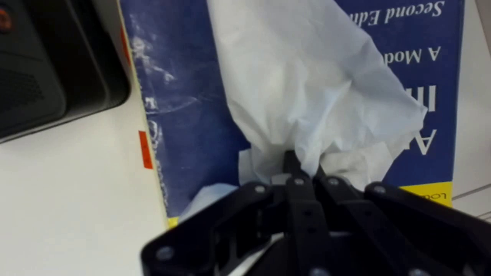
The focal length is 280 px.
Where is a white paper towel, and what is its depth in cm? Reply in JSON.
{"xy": [319, 102], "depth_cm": 15.1}
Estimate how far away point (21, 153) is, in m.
0.220
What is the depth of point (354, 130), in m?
0.151
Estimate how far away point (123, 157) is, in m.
0.220
